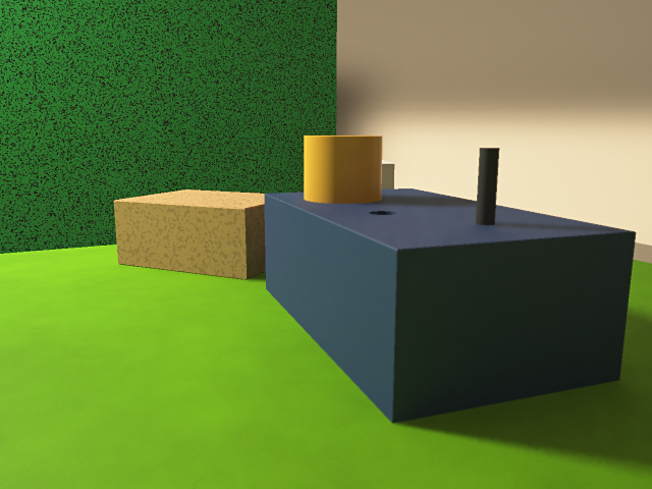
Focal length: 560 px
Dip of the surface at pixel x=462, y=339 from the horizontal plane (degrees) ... 90 degrees
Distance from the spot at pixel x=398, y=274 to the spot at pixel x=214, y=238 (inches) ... 9.8 in
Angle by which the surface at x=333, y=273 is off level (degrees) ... 90 degrees
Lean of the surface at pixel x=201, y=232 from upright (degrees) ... 0 degrees
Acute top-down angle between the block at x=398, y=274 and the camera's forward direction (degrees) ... 20 degrees
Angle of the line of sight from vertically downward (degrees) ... 79 degrees
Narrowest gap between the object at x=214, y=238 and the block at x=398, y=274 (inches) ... 1.1 in
